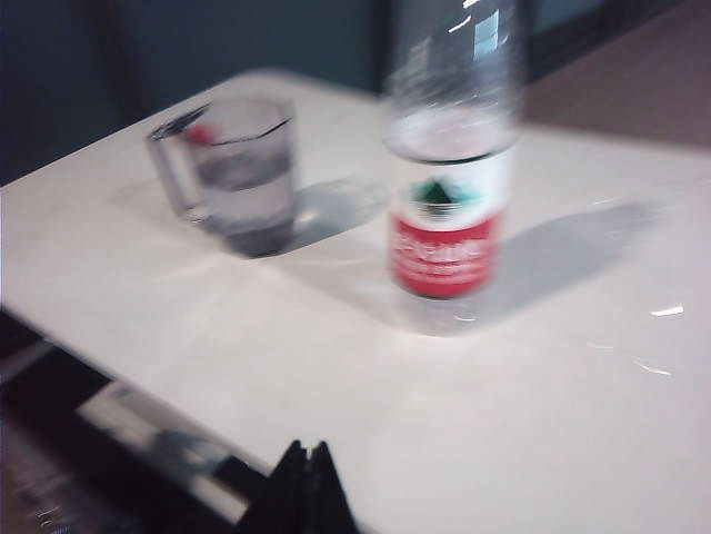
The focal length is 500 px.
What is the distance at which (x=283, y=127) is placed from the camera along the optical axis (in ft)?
1.162

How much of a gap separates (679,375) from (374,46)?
181.3 cm

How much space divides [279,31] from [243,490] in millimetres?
1582

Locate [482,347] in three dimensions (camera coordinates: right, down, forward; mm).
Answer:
(76, 52, 319)

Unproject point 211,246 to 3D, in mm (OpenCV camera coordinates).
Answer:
(-126, -16, 422)

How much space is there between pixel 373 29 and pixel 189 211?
1.602 metres

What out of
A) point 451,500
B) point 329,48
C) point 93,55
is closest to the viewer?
point 451,500

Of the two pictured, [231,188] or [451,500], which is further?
[231,188]

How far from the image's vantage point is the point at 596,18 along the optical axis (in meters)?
2.911

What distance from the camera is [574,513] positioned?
0.238 m

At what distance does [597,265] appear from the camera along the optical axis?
14.70 inches

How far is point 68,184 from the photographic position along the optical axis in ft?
1.717

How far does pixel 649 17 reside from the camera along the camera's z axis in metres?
3.266

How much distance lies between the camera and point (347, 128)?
58.6cm

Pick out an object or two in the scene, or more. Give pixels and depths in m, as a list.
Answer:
- bottle (450, 167): 0.245 m
- mug (234, 172): 0.349 m

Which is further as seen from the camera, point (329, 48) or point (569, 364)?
point (329, 48)

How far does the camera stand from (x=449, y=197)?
0.841ft

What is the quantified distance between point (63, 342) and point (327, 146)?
1.052 feet
